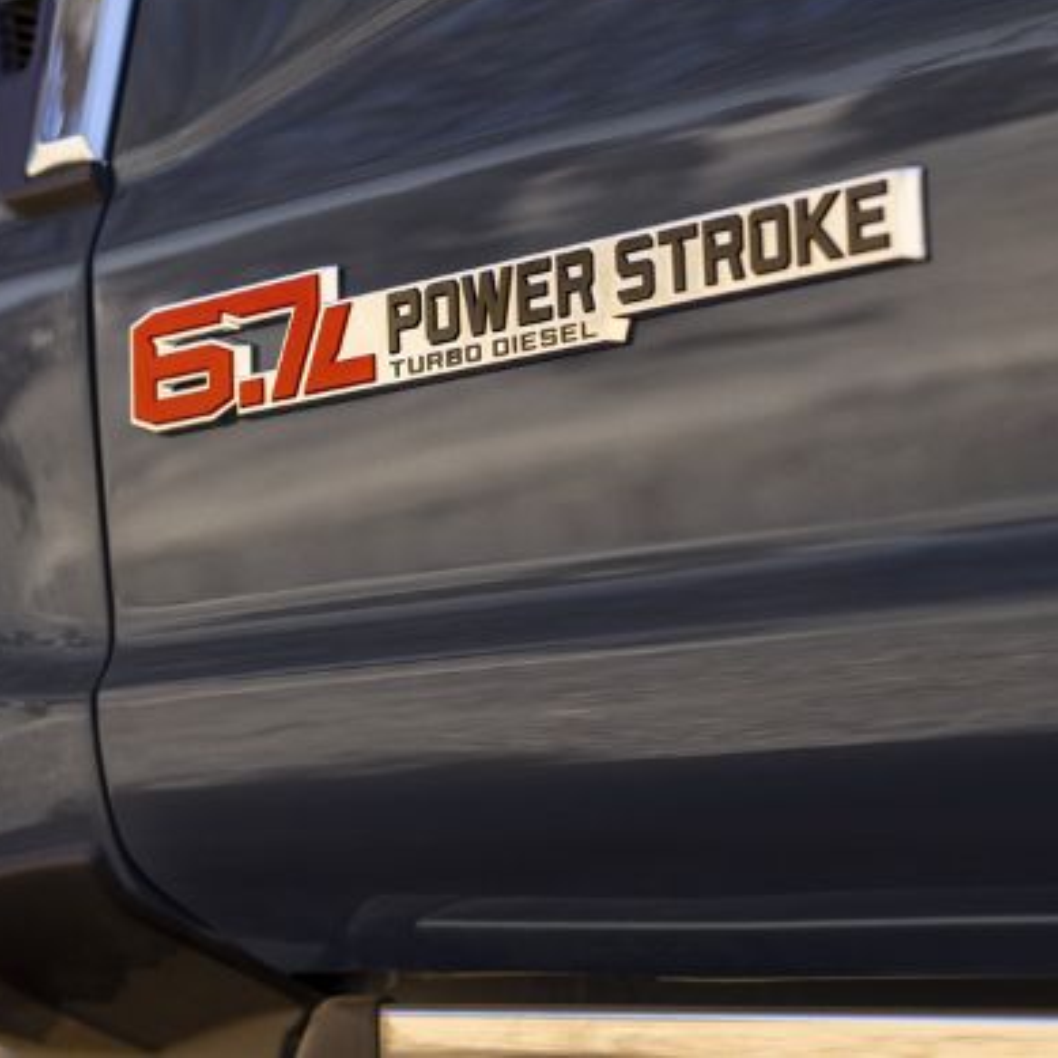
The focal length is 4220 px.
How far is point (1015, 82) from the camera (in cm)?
133.8
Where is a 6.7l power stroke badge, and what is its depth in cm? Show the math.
Position in the image: (501, 305)
Edge pixels: (131, 382), (920, 213)
Apparent size = √((920 - 131)² + (382 - 213)²) = 807 px
Real size ≈ 28.0 cm
Depth = focal length × real size / apparent size = 4220 × 28.0 / 807 = 146.4 cm
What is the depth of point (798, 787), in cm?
137.5
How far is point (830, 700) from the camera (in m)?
1.36
